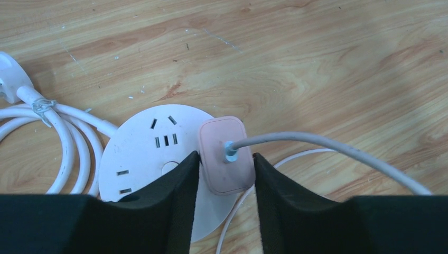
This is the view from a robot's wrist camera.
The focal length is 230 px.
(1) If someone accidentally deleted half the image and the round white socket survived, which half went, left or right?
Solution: Right.
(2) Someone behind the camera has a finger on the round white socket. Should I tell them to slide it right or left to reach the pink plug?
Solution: Right.
